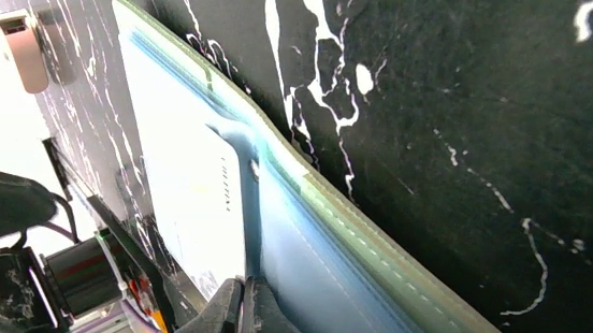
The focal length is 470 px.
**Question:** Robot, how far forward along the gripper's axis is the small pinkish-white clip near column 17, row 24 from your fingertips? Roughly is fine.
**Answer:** 27 cm

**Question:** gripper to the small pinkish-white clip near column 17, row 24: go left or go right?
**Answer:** left

